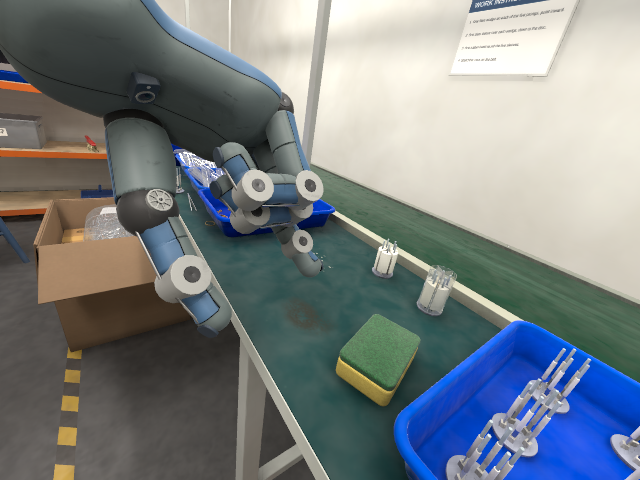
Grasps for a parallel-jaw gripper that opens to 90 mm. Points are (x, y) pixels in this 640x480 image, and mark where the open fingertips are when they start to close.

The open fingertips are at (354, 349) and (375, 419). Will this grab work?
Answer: No

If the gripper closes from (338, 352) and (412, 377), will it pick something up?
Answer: Yes

